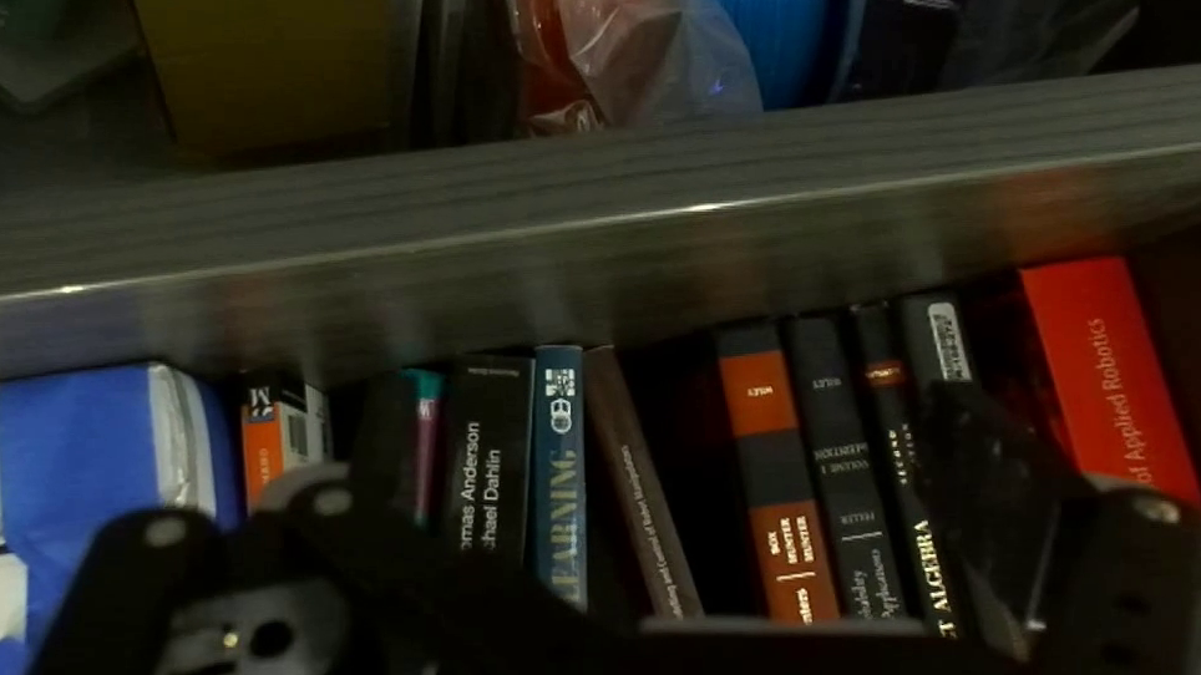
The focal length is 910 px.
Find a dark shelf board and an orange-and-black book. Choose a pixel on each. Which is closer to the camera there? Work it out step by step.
Dark shelf board: pixel (503, 208), depth ≈ 22.2 cm
Orange-and-black book: pixel (765, 460), depth ≈ 39.1 cm
Depths: 22.2 < 39.1
Closer to the camera: dark shelf board
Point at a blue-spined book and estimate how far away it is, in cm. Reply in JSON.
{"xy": [562, 460], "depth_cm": 37.6}
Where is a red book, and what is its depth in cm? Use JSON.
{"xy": [1114, 371], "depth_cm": 37.8}
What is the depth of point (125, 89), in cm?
52.7
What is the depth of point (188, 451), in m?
0.294
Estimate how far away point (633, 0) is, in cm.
35.7
